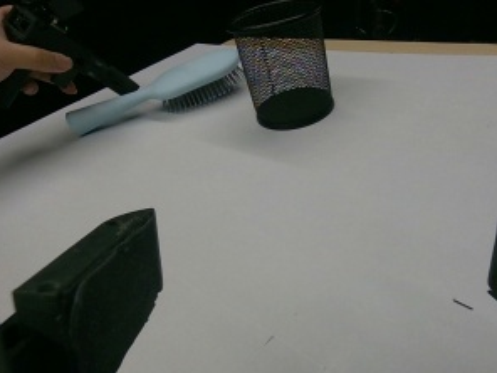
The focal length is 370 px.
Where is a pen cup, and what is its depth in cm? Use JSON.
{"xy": [276, 29], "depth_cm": 29.7}
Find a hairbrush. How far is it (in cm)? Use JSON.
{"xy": [204, 79], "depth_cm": 43.3}
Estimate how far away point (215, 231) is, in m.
0.266
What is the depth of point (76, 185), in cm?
35.9
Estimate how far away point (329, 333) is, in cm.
18.7
